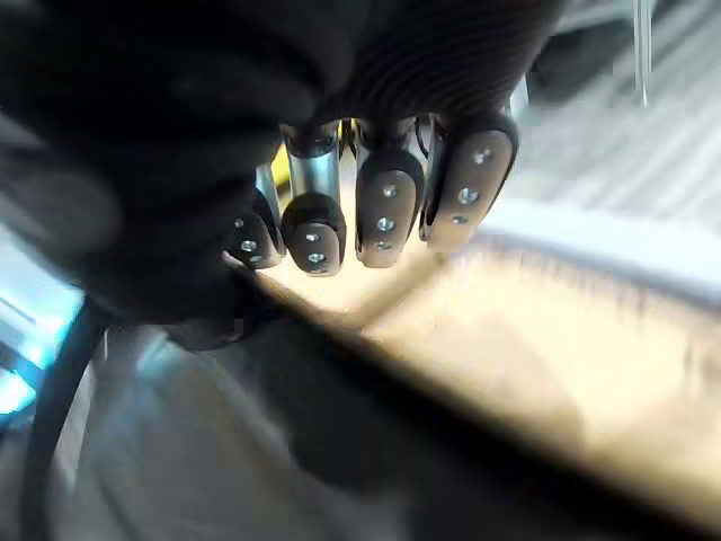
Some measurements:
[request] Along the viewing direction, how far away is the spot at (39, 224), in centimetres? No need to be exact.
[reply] ~5 centimetres
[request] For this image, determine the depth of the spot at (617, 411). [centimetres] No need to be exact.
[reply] ~9 centimetres
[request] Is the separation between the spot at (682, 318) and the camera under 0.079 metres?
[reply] No
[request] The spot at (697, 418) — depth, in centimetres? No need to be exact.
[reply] ~9 centimetres
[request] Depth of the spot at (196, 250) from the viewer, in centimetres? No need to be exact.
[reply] ~7 centimetres
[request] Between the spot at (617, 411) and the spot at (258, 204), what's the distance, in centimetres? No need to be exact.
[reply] ~11 centimetres
